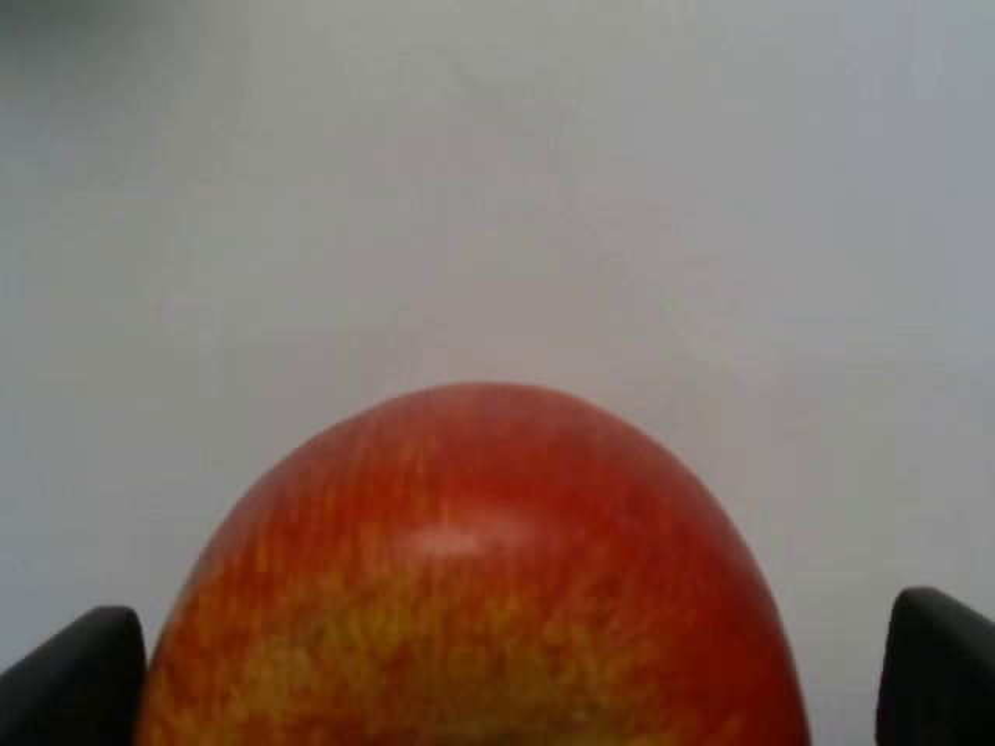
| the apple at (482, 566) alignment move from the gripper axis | Left 0.5 centimetres; up 2.0 centimetres |
